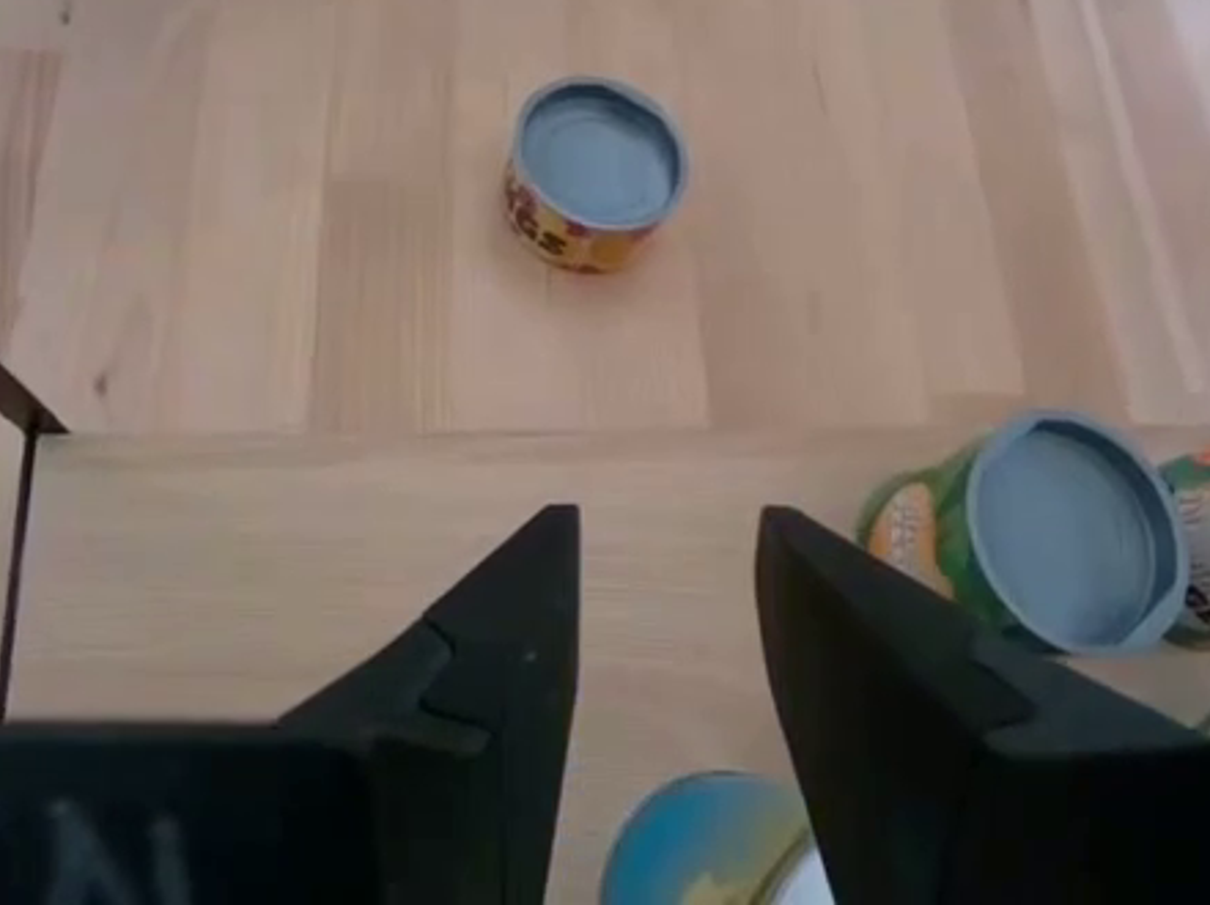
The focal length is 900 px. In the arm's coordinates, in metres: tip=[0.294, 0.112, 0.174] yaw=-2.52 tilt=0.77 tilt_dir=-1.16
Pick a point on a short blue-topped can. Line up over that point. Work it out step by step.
Short blue-topped can: pixel (596, 171)
Where the gripper would land: (504, 692)
Offset right in the image ≈ 0.023 m
Offset up in the image ≈ 0.177 m
Image right, in the arm's axes = (cos(yaw), sin(yaw)) = (cos(-2.52), sin(-2.52)) = (-0.813, -0.582)
Image up, in the arm's axes = (-sin(yaw), cos(yaw)) = (0.582, -0.813)
Move = offset right · image right + offset up · image up = 0.023 · (-0.813, -0.582) + 0.177 · (0.582, -0.813) = (0.084, -0.157) m
Target = tip + move = (0.294, 0.112) + (0.084, -0.157) = (0.378, -0.045) m
Length of the move = √(0.084² + (-0.157)²) = 0.178 m
Lined up already (within 0.02 m)? 0.178 ≥ 0.02, so no
